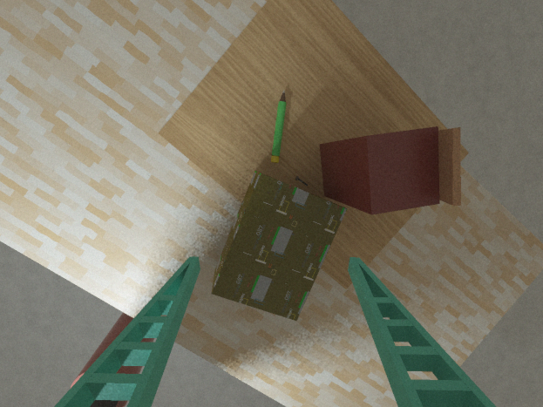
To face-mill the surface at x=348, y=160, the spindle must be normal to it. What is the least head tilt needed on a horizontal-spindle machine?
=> Approximately 0 deg
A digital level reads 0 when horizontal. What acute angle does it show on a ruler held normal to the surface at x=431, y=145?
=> Approximately 90 deg
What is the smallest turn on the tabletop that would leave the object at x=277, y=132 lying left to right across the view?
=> Approximately 83 deg
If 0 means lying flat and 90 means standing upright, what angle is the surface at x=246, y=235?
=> Approximately 0 deg
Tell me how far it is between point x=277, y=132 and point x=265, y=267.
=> Approximately 0.198m
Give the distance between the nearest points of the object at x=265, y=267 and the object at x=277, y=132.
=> Approximately 0.021m
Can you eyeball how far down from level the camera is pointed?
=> Approximately 78 deg
